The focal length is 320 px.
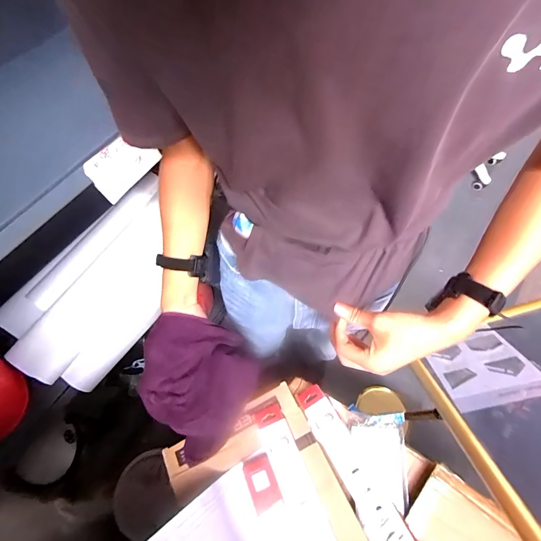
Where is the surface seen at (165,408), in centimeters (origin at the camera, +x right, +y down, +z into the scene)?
(-15.5, 20.2, 46.7)

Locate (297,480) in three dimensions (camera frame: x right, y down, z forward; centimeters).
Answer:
(5.1, 39.7, 60.2)

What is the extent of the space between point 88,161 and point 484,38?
536 millimetres

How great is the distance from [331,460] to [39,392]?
70.7 centimetres

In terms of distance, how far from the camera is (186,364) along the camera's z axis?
49.0cm

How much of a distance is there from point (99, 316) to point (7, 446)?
13.18 inches

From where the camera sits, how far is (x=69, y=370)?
0.80 metres

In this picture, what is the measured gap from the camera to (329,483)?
604 millimetres

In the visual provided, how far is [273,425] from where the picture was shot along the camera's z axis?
0.63 meters

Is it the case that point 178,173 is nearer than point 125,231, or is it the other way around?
point 178,173

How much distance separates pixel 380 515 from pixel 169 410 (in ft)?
1.43

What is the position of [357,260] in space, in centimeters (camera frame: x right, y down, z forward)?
(11.4, -1.4, 41.5)

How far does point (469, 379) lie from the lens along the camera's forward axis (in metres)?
0.54

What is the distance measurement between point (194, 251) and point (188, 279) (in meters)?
0.05

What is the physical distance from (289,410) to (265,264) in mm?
373

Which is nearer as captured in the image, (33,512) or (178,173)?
(178,173)

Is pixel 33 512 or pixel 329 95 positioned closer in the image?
pixel 329 95

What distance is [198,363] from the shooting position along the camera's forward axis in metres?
0.49

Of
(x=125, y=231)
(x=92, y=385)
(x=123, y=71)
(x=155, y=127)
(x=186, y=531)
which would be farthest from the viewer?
(x=125, y=231)

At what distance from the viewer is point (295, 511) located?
580mm

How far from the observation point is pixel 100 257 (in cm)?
90.3

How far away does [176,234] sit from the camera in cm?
47.9

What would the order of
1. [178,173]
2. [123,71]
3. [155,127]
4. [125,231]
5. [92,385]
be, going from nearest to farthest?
[123,71] < [155,127] < [178,173] < [92,385] < [125,231]
